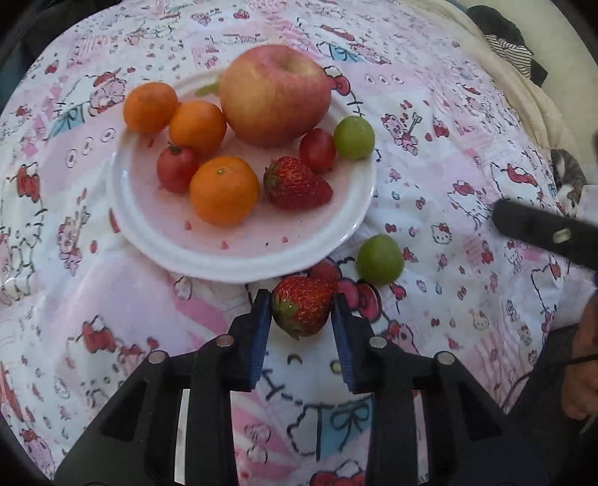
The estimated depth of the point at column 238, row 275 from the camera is 114 mm.
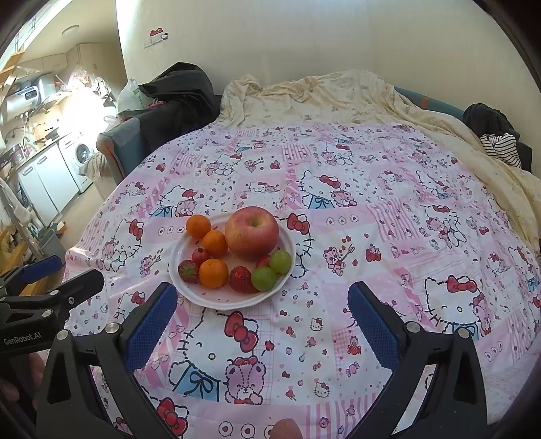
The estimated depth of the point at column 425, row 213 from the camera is 322 mm.
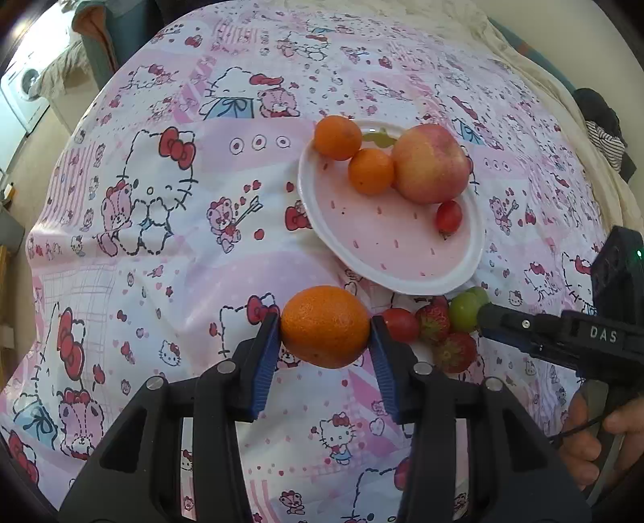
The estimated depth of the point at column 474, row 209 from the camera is 234 mm.
